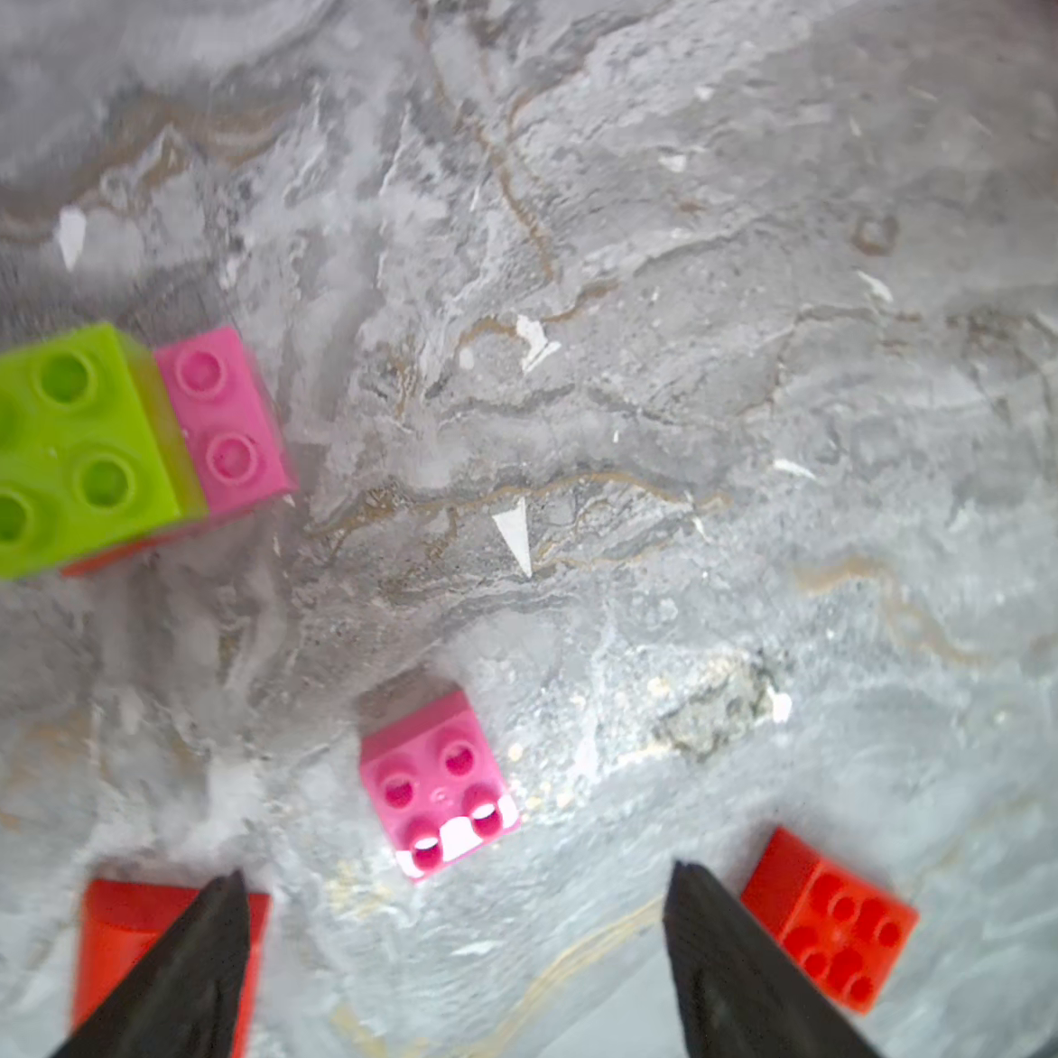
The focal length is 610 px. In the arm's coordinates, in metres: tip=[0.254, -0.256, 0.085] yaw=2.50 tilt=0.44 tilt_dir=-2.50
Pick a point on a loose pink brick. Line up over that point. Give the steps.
Loose pink brick: at (439, 785)
Going straight down, the gripper lands at: (431, 767)
Gap right in the picture ≈ 0.002 m
Gap up in the picture ≈ -0.005 m
Picture right, in the arm's axes = (cos(yaw), sin(yaw)) = (cos(2.50), sin(2.50)) = (-0.801, 0.598)
Picture up, in the arm's axes = (-sin(yaw), cos(yaw)) = (-0.598, -0.801)
Move = gap right · picture right + gap up · picture up = 0.002 · (-0.801, 0.598) + (-0.005) · (-0.598, -0.801) = (0.001, 0.005) m
New position = tip + move = (0.254, -0.256) + (0.001, 0.005) = (0.255, -0.251) m
Length of the move = √(0.001² + 0.005²) = 0.005 m
Lined up already (within 0.02 m)? 0.005 < 0.02, so yes
